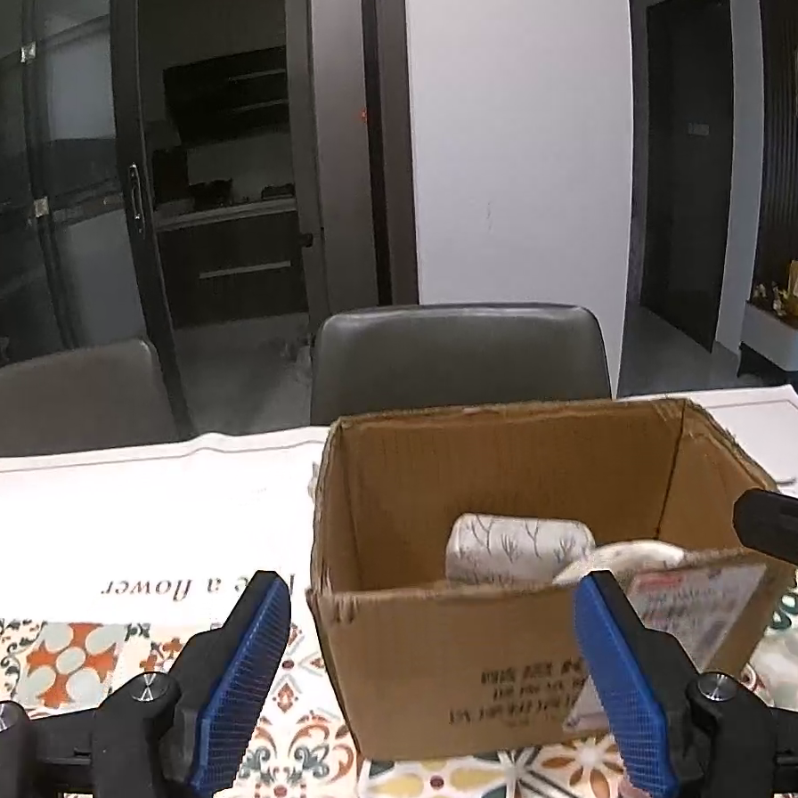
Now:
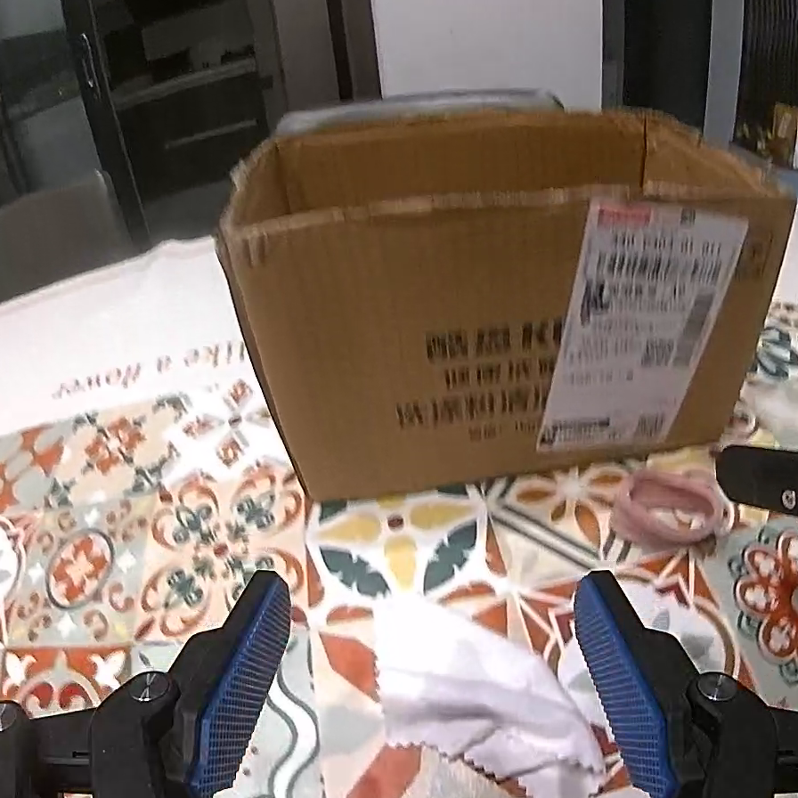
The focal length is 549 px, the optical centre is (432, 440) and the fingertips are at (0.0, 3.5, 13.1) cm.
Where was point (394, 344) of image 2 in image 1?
[454, 674]
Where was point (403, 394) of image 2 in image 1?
[457, 703]
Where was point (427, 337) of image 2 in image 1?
[482, 671]
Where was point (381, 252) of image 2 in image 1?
[452, 619]
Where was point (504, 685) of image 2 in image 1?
out of view
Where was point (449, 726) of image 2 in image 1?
out of view
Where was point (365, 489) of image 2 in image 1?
[412, 754]
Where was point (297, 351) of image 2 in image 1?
[371, 674]
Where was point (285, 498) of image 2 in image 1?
[338, 750]
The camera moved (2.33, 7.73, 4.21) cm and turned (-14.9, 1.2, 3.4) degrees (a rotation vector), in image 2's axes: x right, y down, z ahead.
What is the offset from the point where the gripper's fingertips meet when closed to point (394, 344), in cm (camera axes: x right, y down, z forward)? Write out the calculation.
In image 1: (454, 674)
Lens distortion: too large to triangulate
Depth ≈ 20.4 cm
Right of the camera = (x - centre x) · depth / focal length = (394 - 432) · 20.4 / 549 = -1.4 cm
Down from the camera = (y - centre y) · depth / focal length = (344 - 440) · 20.4 / 549 = -3.6 cm
From the fingertips = (right, down, depth) - fingertips = (-1.4, -3.6, 20.4) - (0.0, 3.5, 13.1) = (-1.4, -7.1, 7.3) cm
Would the fingertips close on that exact spot? no
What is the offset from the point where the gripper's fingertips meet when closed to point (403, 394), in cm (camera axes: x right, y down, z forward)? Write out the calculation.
In image 1: (457, 703)
Lens distortion: too large to triangulate
Depth ≈ 22.3 cm
Right of the camera = (x - centre x) · depth / focal length = (403 - 432) · 22.3 / 549 = -1.2 cm
Down from the camera = (y - centre y) · depth / focal length = (394 - 440) · 22.3 / 549 = -1.9 cm
From the fingertips = (right, down, depth) - fingertips = (-1.2, -1.9, 22.3) - (0.0, 3.5, 13.1) = (-1.2, -5.4, 9.2) cm
Would the fingertips close on that exact spot? no
